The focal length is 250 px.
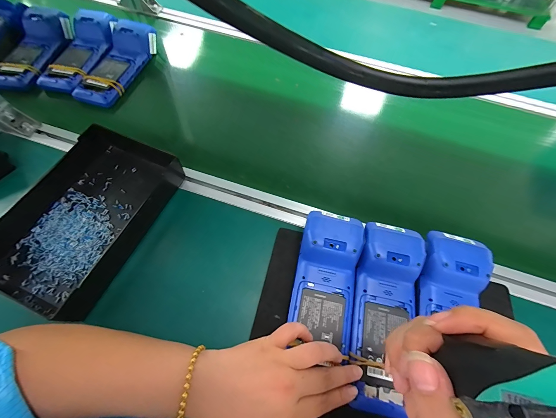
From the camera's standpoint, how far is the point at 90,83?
19.95 inches

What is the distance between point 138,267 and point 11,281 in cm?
15.6

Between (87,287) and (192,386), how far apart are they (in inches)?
7.36

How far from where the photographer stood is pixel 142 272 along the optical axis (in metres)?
0.367

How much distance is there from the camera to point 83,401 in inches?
9.15

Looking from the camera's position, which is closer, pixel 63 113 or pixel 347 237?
pixel 347 237

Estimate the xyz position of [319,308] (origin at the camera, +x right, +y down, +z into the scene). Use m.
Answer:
(0.053, 0.127, 0.326)

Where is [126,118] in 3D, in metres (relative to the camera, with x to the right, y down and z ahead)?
(-0.346, -0.206, 0.577)

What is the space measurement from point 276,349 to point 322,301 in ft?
0.286

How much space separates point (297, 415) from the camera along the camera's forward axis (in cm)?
25.1

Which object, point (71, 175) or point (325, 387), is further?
point (71, 175)

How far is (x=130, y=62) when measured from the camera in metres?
0.541

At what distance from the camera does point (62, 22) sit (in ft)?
1.900

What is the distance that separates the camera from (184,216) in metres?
0.410

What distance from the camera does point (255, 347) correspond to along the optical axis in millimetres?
283

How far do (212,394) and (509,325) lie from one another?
9.60 inches

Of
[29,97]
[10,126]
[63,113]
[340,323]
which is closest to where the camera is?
[340,323]

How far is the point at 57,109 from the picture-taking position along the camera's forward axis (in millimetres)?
575

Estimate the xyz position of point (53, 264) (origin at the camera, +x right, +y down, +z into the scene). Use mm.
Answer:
(-312, 77, 351)

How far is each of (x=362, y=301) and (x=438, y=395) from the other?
0.709 feet

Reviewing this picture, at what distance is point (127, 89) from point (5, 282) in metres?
0.404

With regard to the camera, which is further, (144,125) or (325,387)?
(144,125)

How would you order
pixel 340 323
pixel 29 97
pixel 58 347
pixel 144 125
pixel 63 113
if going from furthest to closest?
pixel 144 125 → pixel 63 113 → pixel 29 97 → pixel 340 323 → pixel 58 347
